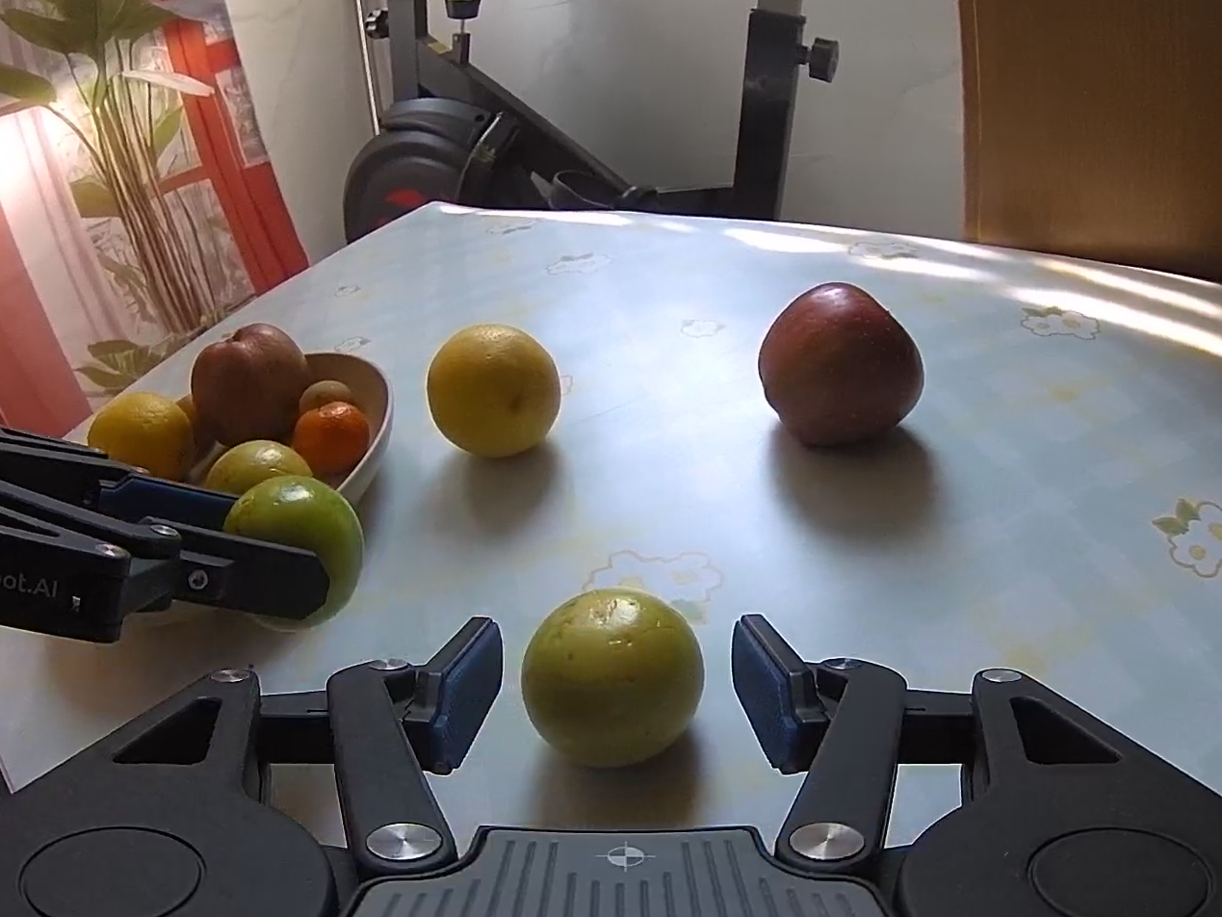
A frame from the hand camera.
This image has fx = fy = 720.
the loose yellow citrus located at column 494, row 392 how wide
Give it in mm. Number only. 55
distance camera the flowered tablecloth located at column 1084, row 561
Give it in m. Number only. 0.202
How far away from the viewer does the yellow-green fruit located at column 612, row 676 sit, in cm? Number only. 16.1
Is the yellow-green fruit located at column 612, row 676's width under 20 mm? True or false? False.
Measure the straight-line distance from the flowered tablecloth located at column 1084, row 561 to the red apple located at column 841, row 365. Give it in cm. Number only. 10.9
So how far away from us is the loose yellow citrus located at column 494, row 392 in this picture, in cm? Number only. 27.6
